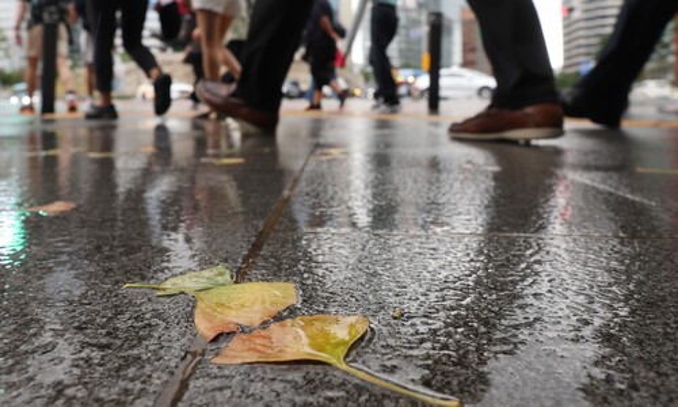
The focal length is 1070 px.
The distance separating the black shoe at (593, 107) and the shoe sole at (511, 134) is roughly 2.4 ft.
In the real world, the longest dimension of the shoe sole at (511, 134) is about 0.9 ft.
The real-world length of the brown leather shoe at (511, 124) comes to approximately 0.9 ft.
